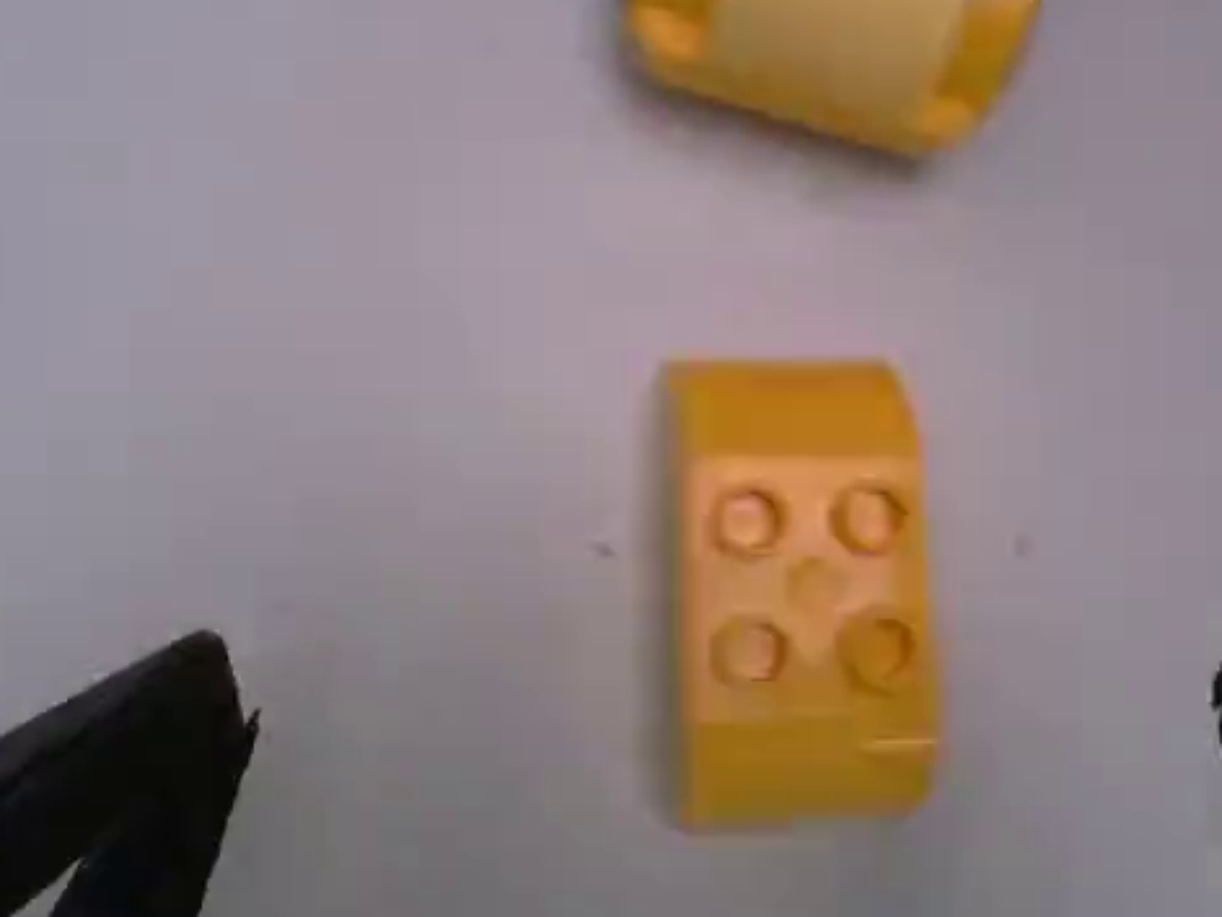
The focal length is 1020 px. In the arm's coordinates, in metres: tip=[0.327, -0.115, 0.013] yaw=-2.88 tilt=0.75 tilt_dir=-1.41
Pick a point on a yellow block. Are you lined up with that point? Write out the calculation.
Yellow block: at (811, 594)
Spot straight below the gripper: (711, 670)
Gap right in the picture ≈ 0.012 m
Gap up in the picture ≈ 0.009 m
Picture right, in the arm's axes = (cos(yaw), sin(yaw)) = (cos(-2.88), sin(-2.88)) = (-0.966, -0.259)
Picture up, in the arm's axes = (-sin(yaw), cos(yaw)) = (0.259, -0.966)
Move = gap right × picture right + gap up × picture up = 0.012 × (-0.966, -0.259) + 0.009 × (0.259, -0.966) = (-0.009, -0.012) m
Goal = tip + move = (0.327, -0.115) + (-0.009, -0.012) = (0.318, -0.127) m
Distance to move = √((-0.009)² + (-0.012)²) = 0.015 m
Lined up (within 0.02 m)? 0.015 < 0.02, so yes
